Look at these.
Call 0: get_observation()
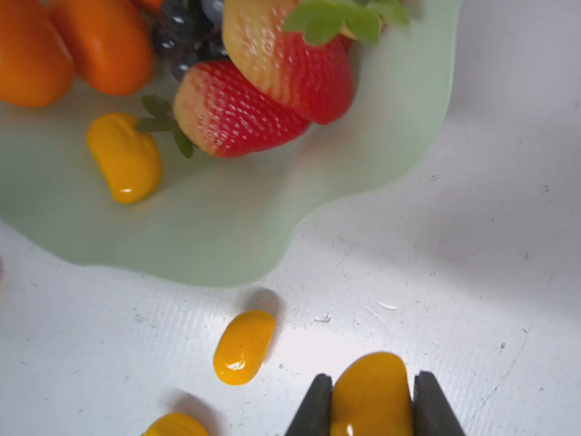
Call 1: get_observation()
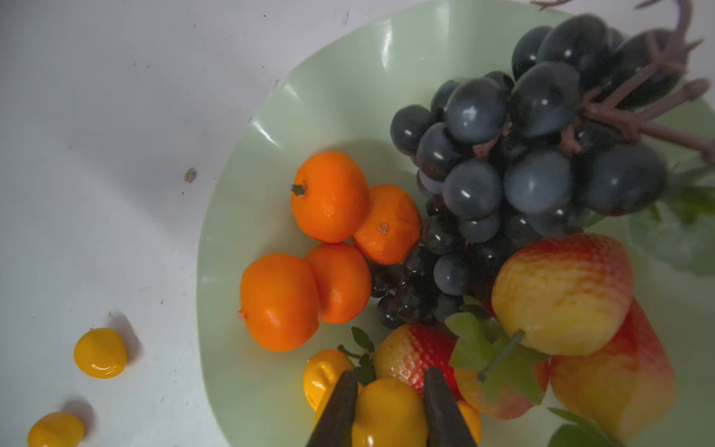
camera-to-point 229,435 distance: 118 mm.
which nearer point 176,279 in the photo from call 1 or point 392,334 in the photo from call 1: Point 392,334 in the photo from call 1.
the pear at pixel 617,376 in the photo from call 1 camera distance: 82 mm.
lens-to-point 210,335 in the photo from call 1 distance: 129 mm.
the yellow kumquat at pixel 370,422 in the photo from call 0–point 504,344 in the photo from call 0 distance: 106 mm.
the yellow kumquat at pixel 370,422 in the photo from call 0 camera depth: 76 mm.
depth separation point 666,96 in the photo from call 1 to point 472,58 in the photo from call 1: 43 mm.
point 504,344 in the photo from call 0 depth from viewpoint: 138 mm.
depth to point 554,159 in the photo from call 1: 69 mm.
